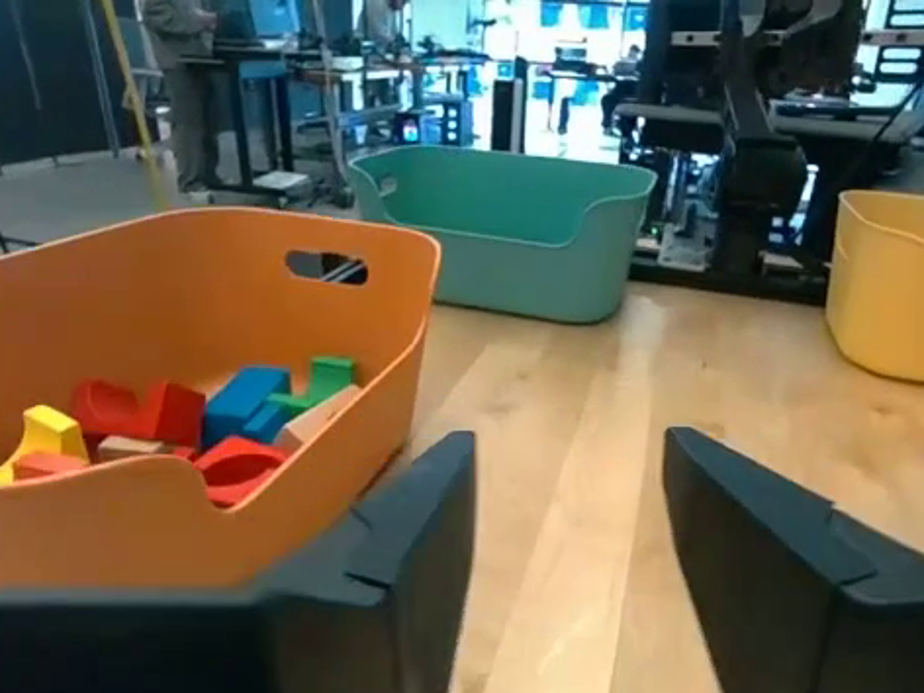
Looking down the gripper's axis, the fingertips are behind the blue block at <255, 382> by twenty-six centimetres.
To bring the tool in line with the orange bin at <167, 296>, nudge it left.
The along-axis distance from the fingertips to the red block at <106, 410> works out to twenty-one centimetres.
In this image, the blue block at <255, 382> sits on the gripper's left.
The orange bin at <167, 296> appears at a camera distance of forty centimetres.
